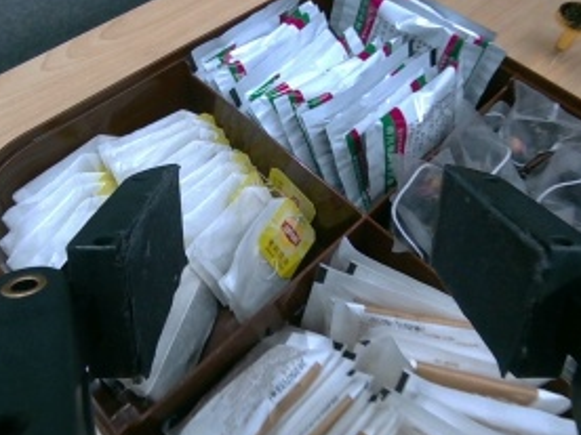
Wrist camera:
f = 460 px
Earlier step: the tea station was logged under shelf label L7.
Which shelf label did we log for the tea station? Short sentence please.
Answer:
The tea station was logged under shelf label L7.
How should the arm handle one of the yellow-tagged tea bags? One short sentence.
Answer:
Pinch it lightly and lift slowly so the thin paper doesn't tear.
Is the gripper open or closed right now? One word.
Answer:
Open
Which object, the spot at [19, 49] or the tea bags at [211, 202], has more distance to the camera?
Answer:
It would be the spot at [19, 49].
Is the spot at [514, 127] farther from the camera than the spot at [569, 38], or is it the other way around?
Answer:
Probably the spot at [569, 38].
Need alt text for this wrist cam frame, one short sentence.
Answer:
A gripper hovers over a divided brown box holding tea bags and other small packets.
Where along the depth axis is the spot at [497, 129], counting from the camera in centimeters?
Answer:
23.1 centimeters from the camera.
